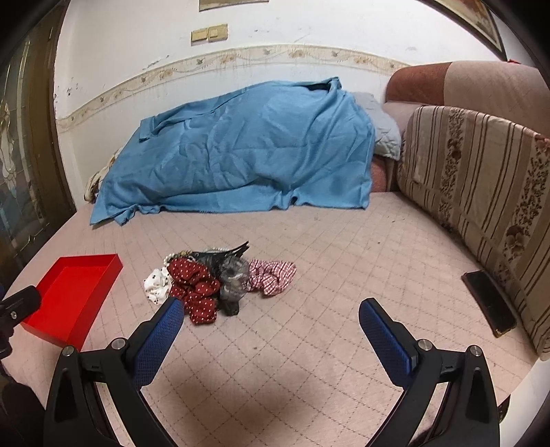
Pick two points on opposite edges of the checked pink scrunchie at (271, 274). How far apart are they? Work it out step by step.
Actual span ~ 5.9 cm
Edges: (269, 297), (272, 260)
Span in pixels = sqrt((272 - 269)**2 + (297 - 260)**2) = 37 px
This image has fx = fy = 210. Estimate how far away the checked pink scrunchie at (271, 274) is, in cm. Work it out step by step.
Distance = focal length * actual span / span in pixels = 210 * 5.9 / 37 = 33.5 cm
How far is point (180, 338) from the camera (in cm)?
24.9
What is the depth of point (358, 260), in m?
0.371
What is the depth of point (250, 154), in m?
0.558
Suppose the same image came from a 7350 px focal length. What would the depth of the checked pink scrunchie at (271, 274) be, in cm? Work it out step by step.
Distance = focal length * actual span / span in pixels = 7350 * 5.9 / 37 = 1172.0 cm
